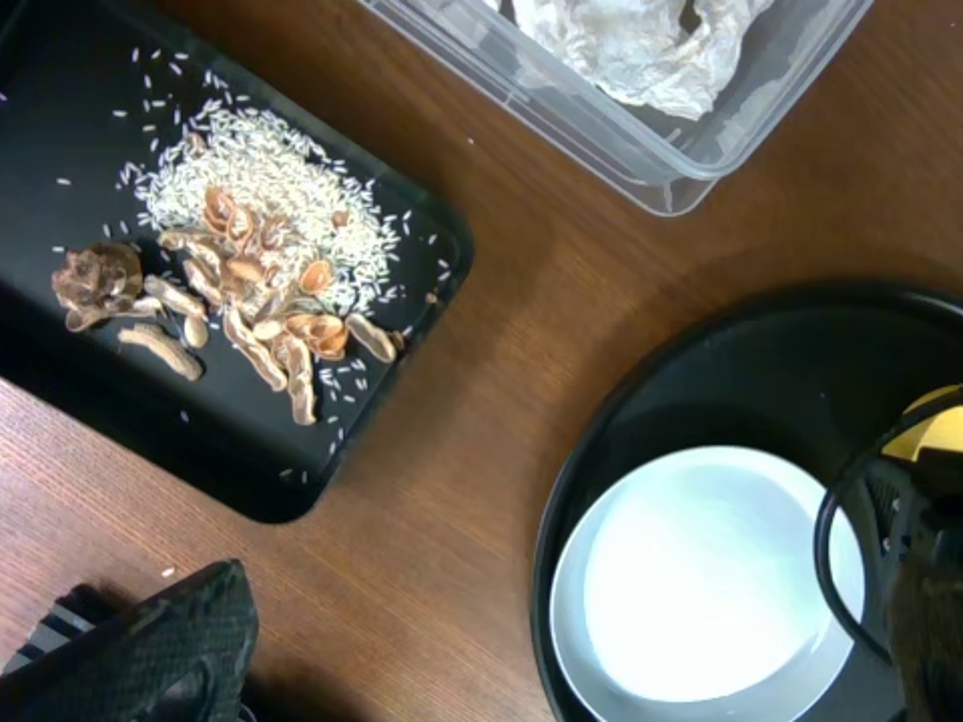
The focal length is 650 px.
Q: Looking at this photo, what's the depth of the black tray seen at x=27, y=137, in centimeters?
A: 32.8
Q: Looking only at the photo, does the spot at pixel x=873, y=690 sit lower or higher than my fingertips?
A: lower
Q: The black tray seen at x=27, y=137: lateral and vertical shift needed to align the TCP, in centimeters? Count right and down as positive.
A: (-27.9, -3.1)
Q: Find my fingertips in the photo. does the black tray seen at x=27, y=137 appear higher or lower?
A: higher
